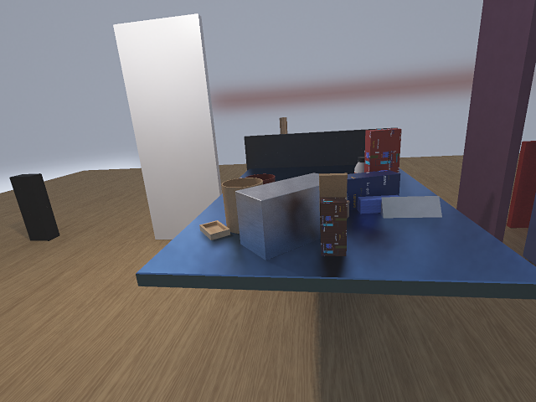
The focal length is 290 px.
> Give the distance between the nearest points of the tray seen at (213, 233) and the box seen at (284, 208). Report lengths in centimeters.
6.2
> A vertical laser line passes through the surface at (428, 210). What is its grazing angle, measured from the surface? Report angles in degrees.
33
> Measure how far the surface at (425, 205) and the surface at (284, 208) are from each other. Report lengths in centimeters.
38.6
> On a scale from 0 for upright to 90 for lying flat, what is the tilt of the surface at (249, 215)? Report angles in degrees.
0
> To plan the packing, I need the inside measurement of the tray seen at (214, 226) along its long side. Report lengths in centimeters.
6.4
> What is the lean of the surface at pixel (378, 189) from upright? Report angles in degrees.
0
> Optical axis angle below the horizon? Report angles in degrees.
17
